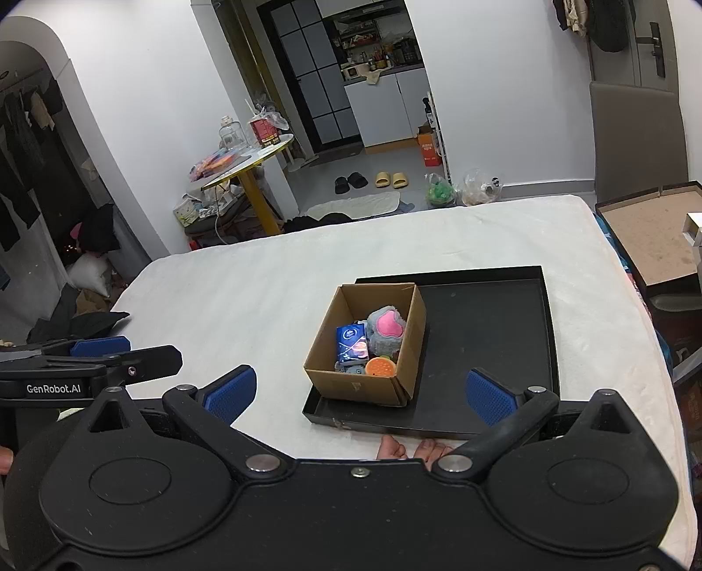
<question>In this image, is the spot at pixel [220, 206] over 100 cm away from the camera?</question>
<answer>Yes</answer>
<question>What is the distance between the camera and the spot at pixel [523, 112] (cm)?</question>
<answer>124.8 cm</answer>
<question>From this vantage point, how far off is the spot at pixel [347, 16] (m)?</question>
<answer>1.985 m</answer>
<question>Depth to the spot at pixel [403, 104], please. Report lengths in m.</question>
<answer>2.302 m</answer>
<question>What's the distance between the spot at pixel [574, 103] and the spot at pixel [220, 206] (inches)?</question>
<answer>74.3 in</answer>
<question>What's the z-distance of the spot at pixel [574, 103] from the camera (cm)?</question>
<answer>112.1 cm</answer>
